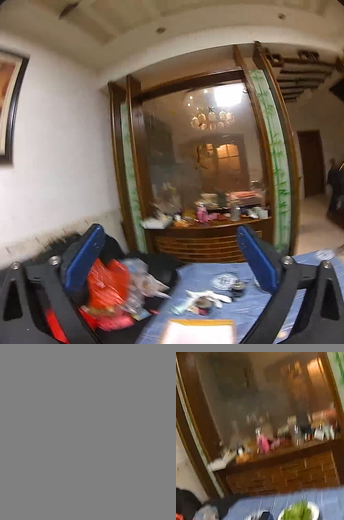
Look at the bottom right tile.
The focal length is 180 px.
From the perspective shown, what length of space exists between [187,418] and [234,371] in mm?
724

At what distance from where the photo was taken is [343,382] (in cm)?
121.2

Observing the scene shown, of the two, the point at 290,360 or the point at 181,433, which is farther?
the point at 181,433

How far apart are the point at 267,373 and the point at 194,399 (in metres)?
0.758

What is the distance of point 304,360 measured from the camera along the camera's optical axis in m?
1.285

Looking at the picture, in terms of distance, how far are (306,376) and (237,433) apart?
813 millimetres

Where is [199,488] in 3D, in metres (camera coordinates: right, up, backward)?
(-0.749, -0.584, -2.042)

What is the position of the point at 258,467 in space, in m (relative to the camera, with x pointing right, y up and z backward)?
(-0.016, -0.256, -1.464)

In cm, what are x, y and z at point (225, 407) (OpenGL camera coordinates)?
(-33.9, 27.8, -170.9)

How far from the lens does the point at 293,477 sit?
1.355m

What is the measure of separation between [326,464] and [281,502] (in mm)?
614

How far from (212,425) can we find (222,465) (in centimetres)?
47.3

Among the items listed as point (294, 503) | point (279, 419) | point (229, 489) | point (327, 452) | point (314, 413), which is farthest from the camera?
point (229, 489)

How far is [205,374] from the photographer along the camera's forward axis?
1.700m

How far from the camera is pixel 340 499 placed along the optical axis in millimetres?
627

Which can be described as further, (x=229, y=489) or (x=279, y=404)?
(x=229, y=489)

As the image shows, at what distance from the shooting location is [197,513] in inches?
54.88

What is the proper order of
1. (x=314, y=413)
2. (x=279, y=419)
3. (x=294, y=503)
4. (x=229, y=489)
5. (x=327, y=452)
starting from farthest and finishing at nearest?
(x=229, y=489) → (x=279, y=419) → (x=314, y=413) → (x=327, y=452) → (x=294, y=503)

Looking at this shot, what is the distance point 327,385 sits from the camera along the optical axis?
1.270m

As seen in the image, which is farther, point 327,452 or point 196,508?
point 196,508

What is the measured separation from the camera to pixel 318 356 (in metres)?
1.231

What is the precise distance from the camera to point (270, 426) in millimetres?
1560

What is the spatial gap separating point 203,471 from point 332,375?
61.81 inches
